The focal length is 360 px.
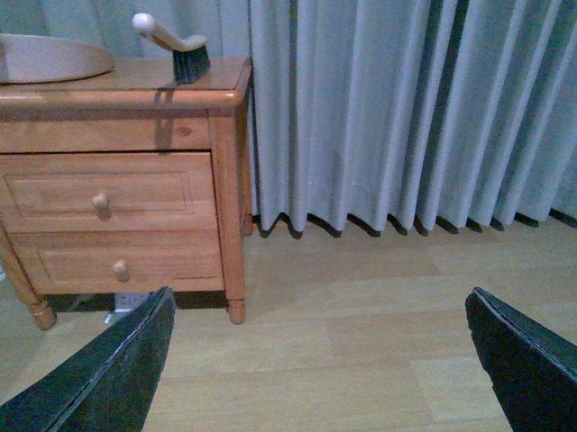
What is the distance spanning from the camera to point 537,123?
0.908 m

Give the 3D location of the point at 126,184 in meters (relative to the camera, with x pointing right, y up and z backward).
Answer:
(-0.269, 0.060, -0.595)

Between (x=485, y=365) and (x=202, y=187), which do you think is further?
(x=202, y=187)

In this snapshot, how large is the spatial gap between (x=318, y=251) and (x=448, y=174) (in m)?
0.426

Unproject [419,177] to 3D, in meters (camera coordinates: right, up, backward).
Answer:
(0.358, 0.116, -0.976)

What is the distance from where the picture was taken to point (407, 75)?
32.66 inches

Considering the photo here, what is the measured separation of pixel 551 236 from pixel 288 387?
0.929 m

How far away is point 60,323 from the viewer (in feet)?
2.581

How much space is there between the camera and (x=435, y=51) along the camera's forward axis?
811 mm

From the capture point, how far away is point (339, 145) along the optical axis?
0.921 meters

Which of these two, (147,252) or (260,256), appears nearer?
(147,252)

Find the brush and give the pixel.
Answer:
(176, 47)

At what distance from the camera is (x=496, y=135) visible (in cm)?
92.4

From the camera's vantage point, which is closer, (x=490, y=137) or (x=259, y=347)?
(x=259, y=347)

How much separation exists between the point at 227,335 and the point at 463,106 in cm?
79.5

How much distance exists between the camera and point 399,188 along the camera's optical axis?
1019 mm

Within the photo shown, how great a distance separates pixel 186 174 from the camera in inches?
23.38

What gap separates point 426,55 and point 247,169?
0.502 m
